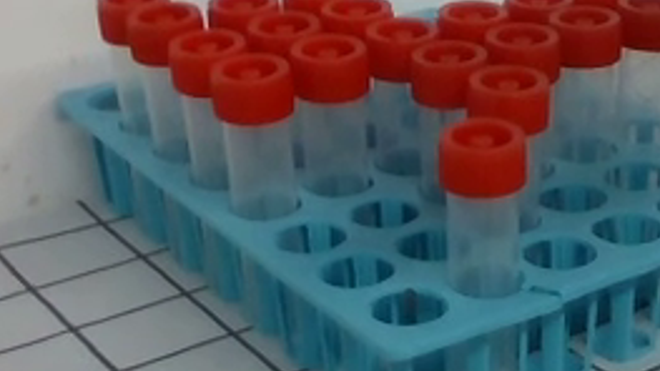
> Suppose a robot drags the red cap seen at (478,156) a little to the left. Relative to the image, is that toward the centre or away from the centre?
toward the centre
> Which half of the photo would a careless crop have to discard to lose the red cap seen at (478,156), left or right?
right
